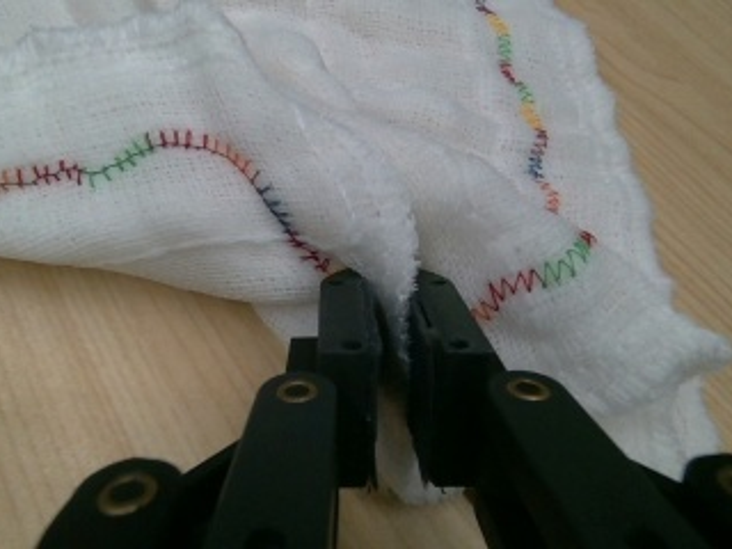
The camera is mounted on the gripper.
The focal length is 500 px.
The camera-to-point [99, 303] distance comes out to 11.1 centimetres.
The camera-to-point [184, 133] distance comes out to 9.6 centimetres.
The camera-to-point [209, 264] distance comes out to 9.2 centimetres.
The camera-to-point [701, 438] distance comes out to 9.9 centimetres.
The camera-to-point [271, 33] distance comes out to 13.7 centimetres.
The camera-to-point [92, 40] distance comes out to 10.2 centimetres.
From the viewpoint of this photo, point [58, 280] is 11.2 centimetres away.
